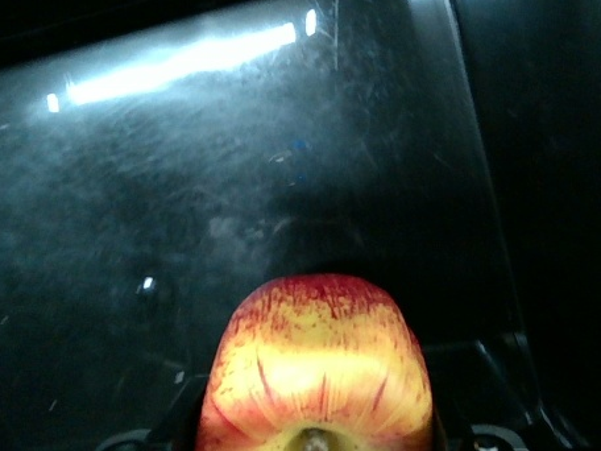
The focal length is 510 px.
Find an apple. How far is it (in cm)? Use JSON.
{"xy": [316, 418], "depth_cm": 12.3}
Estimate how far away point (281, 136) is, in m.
0.206
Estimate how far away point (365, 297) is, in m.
0.153
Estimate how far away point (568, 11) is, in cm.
13.7
